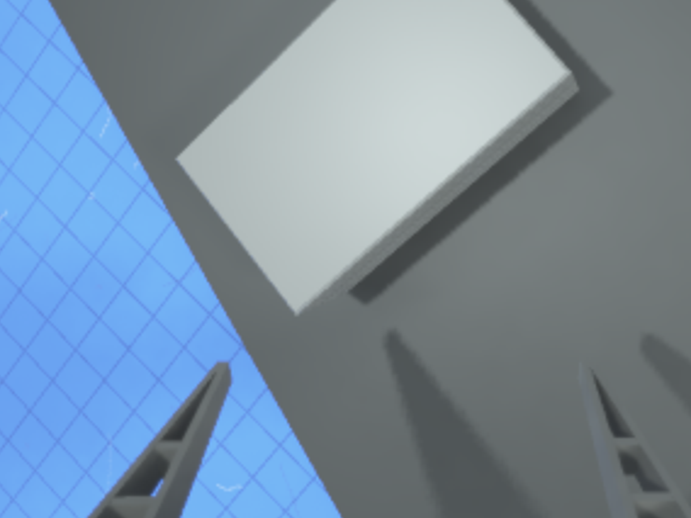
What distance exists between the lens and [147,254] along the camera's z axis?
10.06 inches

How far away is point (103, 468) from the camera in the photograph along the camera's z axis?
273mm

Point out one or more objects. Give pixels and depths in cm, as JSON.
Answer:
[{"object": "block", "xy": [375, 117], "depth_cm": 17.7}]

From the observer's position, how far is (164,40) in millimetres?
241

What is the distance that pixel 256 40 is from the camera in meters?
0.228

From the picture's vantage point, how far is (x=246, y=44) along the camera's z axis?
9.04 inches

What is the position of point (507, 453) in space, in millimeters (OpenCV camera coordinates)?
(50, 59, 213)

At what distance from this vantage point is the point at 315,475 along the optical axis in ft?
0.791

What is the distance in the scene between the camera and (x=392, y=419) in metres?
0.226

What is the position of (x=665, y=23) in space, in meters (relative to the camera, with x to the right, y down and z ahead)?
(0.090, -0.066, 0.180)

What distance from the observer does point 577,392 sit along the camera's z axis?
0.665ft

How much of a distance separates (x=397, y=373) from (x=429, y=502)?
4.1cm
